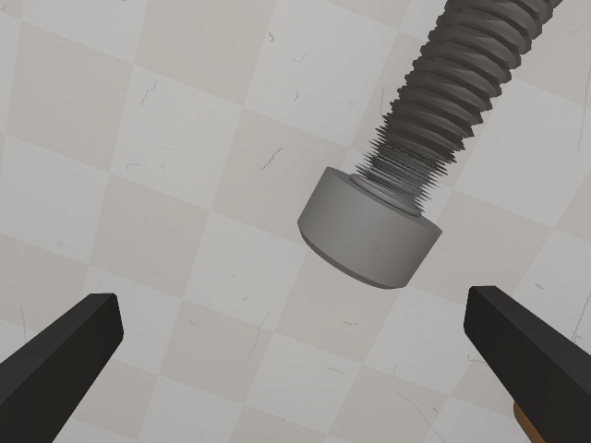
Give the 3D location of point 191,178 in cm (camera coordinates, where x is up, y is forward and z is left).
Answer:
(1.2, 10.1, 3.0)

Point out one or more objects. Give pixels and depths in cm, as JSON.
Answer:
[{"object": "bolt", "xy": [434, 114], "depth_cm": 7.1}]

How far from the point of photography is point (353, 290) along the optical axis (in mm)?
108

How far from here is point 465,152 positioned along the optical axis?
95mm

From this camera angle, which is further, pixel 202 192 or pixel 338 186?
pixel 202 192

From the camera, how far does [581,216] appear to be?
0.098m

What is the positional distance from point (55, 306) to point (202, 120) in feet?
0.261

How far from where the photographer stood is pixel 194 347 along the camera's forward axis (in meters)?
0.117

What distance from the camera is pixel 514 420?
0.117 meters

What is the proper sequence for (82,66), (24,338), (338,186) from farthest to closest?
(24,338) > (82,66) > (338,186)

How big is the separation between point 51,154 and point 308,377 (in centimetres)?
10.5

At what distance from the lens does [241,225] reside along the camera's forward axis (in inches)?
4.11

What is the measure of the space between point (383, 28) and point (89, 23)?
0.076 m

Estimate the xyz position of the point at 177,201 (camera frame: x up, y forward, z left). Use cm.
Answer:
(0.6, 10.3, 3.5)

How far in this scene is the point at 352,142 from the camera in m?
0.096

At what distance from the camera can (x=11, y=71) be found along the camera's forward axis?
0.096 metres

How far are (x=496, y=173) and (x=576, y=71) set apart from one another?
0.100ft
